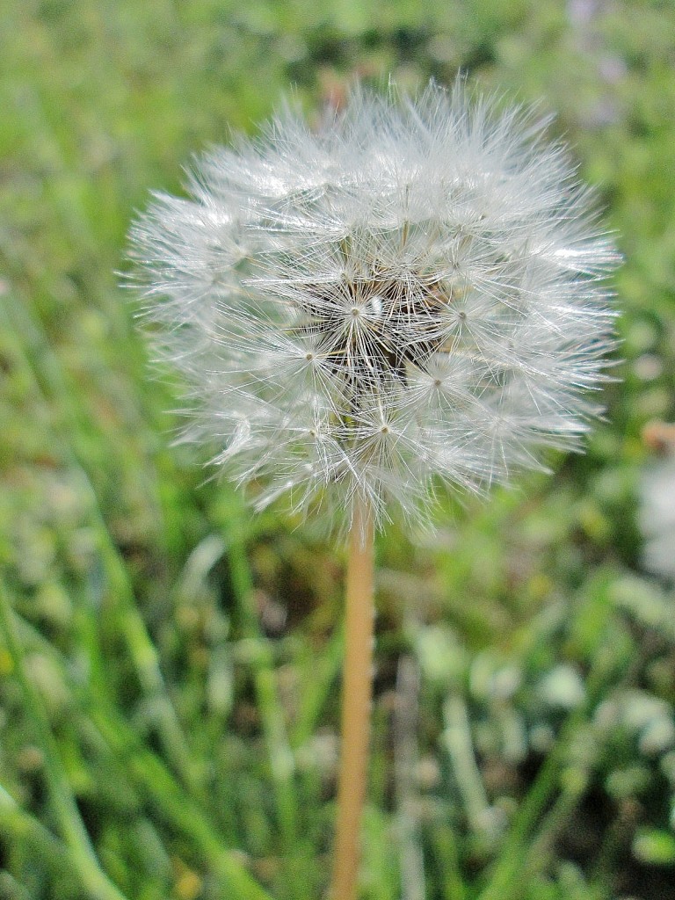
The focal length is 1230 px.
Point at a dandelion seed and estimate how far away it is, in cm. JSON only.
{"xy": [384, 301], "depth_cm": 11.0}
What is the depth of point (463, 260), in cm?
11.3
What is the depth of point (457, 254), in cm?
11.3
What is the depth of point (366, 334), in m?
0.109
